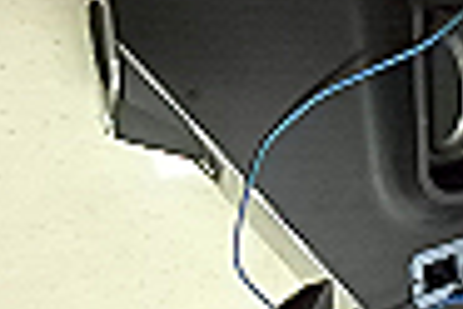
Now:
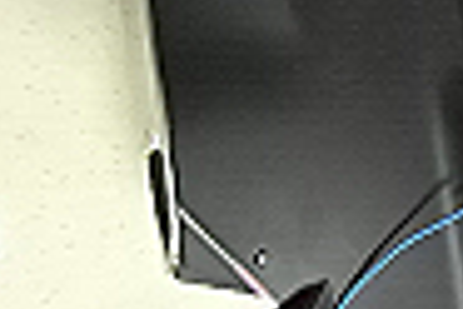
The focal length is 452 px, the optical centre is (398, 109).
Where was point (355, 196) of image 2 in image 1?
[280, 54]
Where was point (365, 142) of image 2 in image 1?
[290, 8]
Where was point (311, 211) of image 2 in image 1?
[239, 62]
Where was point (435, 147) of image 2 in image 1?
[353, 19]
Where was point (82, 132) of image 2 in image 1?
[21, 23]
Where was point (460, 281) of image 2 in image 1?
[371, 137]
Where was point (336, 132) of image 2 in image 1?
out of view
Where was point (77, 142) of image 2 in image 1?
[16, 32]
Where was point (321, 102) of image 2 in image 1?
out of view
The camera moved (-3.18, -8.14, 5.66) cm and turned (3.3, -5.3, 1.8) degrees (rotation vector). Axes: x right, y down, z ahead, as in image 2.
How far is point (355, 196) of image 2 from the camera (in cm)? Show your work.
Same point in image 1: (280, 54)
Lens distortion: small
Corrected for the turn = (280, 54) rotated by (-3.3, 5.3, -1.8) degrees = (323, 84)
Parallax in y = 84 - 196 = -112 px
Pixels from centre = 84 - 109 = -25 px
Depth = (focal length × move down - pixels from centre × move ahead) / parallax = (452 × (-8.14) - (-25) × 5.66) / (-112) = (-3679.28 - (-141.5)) / (-112) = -3537.78 / (-112) = 31.6 cm
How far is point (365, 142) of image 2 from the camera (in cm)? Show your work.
Same point in image 1: (290, 8)
Lens distortion: small
Corrected for the turn = (290, 8) rotated by (-3.3, 5.3, -1.8) degrees = (332, 39)
Parallax in y = 39 - 142 = -103 px
Pixels from centre = 39 - 109 = -70 px
Depth = (focal length × move down - pixels from centre × move ahead) / parallax = (452 × (-8.14) - (-70) × 5.66) / (-103) = (-3679.28 - (-396.2)) / (-103) = -3283.08 / (-103) = 31.9 cm
